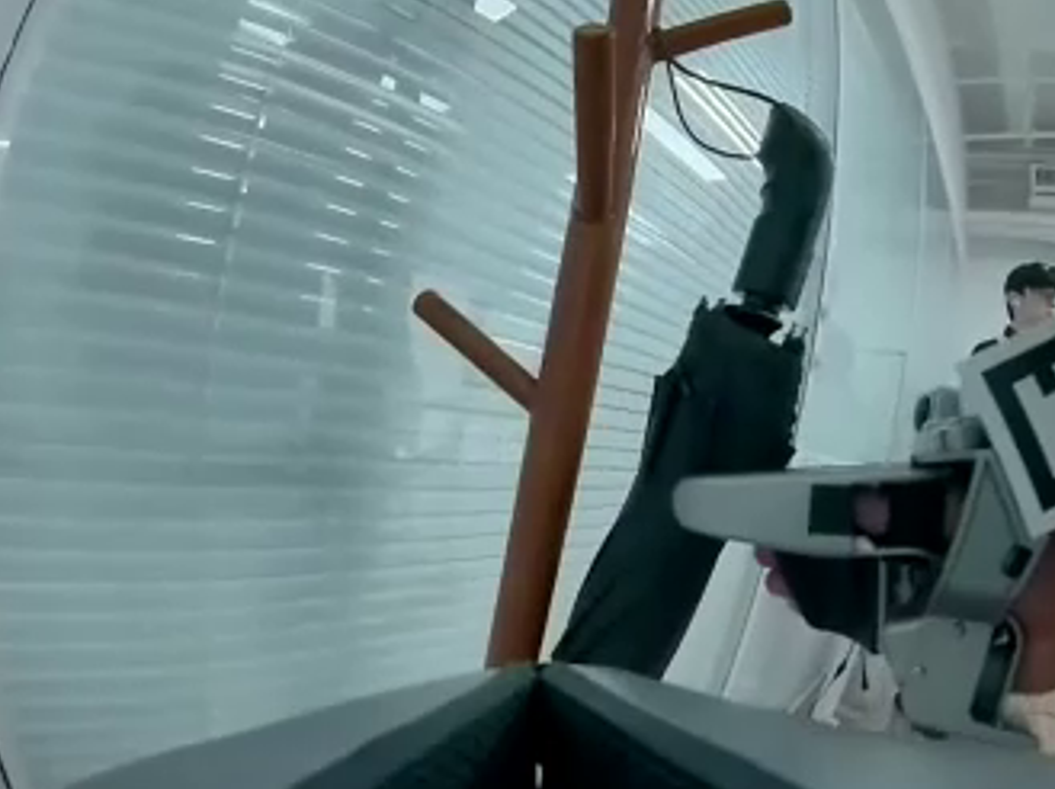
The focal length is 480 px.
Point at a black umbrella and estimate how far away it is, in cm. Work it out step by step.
Location: (723, 415)
Endpoints: (660, 379), (792, 429)
Size in pixels = sqrt((792 - 660)**2 + (429 - 379)**2) = 141 px
Actual size ~ 6.6 cm
Distance = focal length * actual size / size in pixels = 480 * 6.6 / 141 = 22.5 cm
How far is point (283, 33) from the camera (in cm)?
24.4
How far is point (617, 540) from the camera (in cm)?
23.9
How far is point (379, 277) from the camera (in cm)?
32.4
